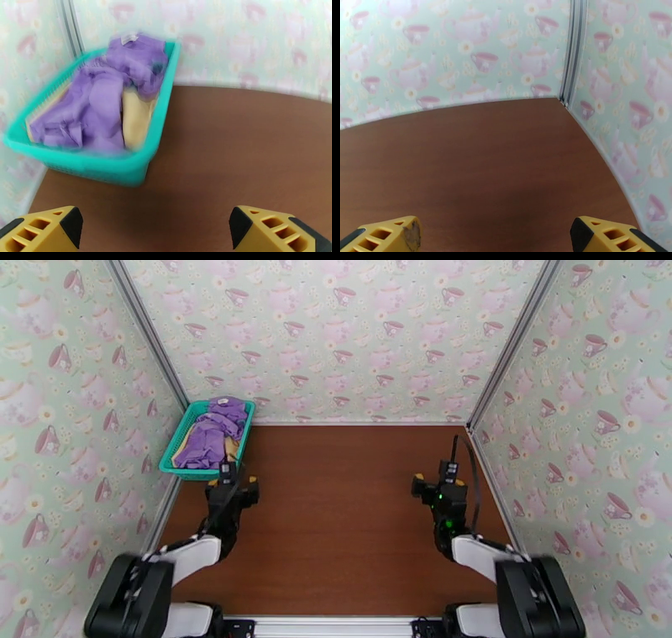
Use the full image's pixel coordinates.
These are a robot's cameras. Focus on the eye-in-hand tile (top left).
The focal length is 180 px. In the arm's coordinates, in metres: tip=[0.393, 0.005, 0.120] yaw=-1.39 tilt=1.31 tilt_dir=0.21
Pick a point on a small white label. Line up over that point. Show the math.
Small white label: at (128, 38)
Where the gripper would land: (172, 246)
Offset right in the image ≈ -0.069 m
Offset up in the image ≈ 0.378 m
Image right, in the arm's axes = (cos(yaw), sin(yaw)) = (cos(-1.39), sin(-1.39)) = (0.180, -0.984)
Image up, in the arm's axes = (-sin(yaw), cos(yaw)) = (0.984, 0.180)
Move = offset right × image right + offset up × image up = -0.069 × (0.180, -0.984) + 0.378 × (0.984, 0.180) = (0.360, 0.136) m
Target = tip + move = (0.393, 0.005) + (0.360, 0.136) = (0.753, 0.141) m
Length of the move = √(0.360² + 0.136²) = 0.385 m
Already lined up (within 0.02 m)? 0.385 ≥ 0.02, so no
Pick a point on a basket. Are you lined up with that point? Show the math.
Basket: at (103, 167)
Where the gripper would land: (172, 246)
Offset right in the image ≈ -0.051 m
Offset up in the image ≈ 0.049 m
Image right, in the arm's axes = (cos(yaw), sin(yaw)) = (cos(-1.39), sin(-1.39)) = (0.180, -0.984)
Image up, in the arm's axes = (-sin(yaw), cos(yaw)) = (0.984, 0.180)
Move = offset right × image right + offset up × image up = -0.051 × (0.180, -0.984) + 0.049 × (0.984, 0.180) = (0.039, 0.059) m
Target = tip + move = (0.393, 0.005) + (0.039, 0.059) = (0.432, 0.064) m
Length of the move = √(0.039² + 0.059²) = 0.071 m
Lined up (within 0.02 m)? 0.071 ≥ 0.02, so no
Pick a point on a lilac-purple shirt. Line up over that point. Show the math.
Lilac-purple shirt: at (95, 104)
Where the gripper would land: (172, 246)
Offset right in the image ≈ -0.098 m
Offset up in the image ≈ 0.171 m
Image right, in the arm's axes = (cos(yaw), sin(yaw)) = (cos(-1.39), sin(-1.39)) = (0.180, -0.984)
Image up, in the arm's axes = (-sin(yaw), cos(yaw)) = (0.984, 0.180)
Move = offset right × image right + offset up × image up = -0.098 × (0.180, -0.984) + 0.171 × (0.984, 0.180) = (0.151, 0.127) m
Target = tip + move = (0.393, 0.005) + (0.151, 0.127) = (0.544, 0.132) m
Length of the move = √(0.151² + 0.127²) = 0.197 m
Already lined up (within 0.02 m)? 0.197 ≥ 0.02, so no
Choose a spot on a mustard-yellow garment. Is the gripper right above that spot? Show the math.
Mustard-yellow garment: at (135, 120)
Where the gripper would land: (172, 246)
Offset right in the image ≈ -0.039 m
Offset up in the image ≈ 0.149 m
Image right, in the arm's axes = (cos(yaw), sin(yaw)) = (cos(-1.39), sin(-1.39)) = (0.180, -0.984)
Image up, in the arm's axes = (-sin(yaw), cos(yaw)) = (0.984, 0.180)
Move = offset right × image right + offset up × image up = -0.039 × (0.180, -0.984) + 0.149 × (0.984, 0.180) = (0.140, 0.065) m
Target = tip + move = (0.393, 0.005) + (0.140, 0.065) = (0.533, 0.070) m
Length of the move = √(0.140² + 0.065²) = 0.154 m
Lined up (within 0.02 m)? 0.154 ≥ 0.02, so no
